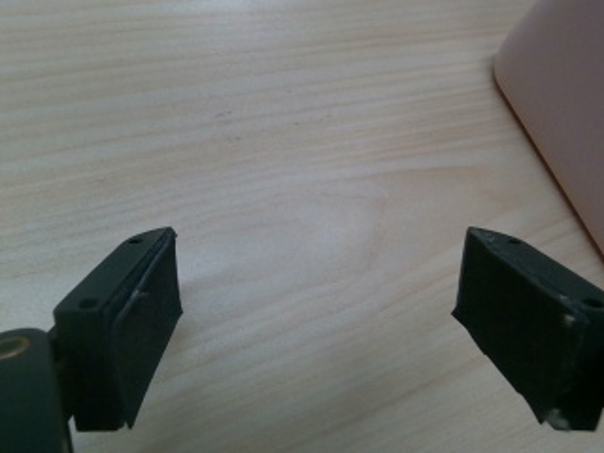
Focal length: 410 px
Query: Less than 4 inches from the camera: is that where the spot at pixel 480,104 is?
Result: No
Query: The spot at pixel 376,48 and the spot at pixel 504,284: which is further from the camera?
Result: The spot at pixel 376,48
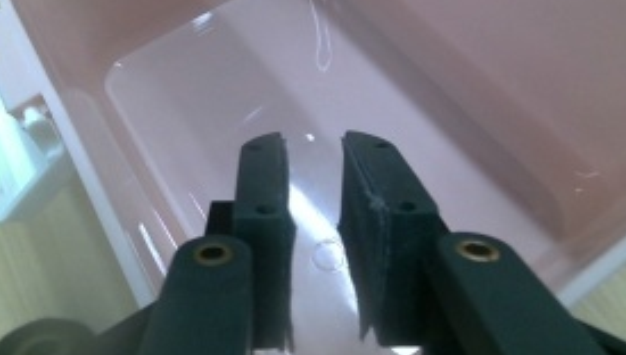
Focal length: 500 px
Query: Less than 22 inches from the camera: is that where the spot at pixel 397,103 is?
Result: Yes
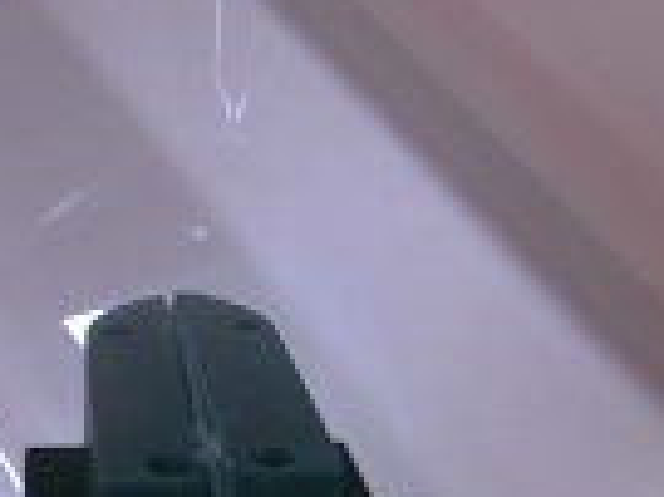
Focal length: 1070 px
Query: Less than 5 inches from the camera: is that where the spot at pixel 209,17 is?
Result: No
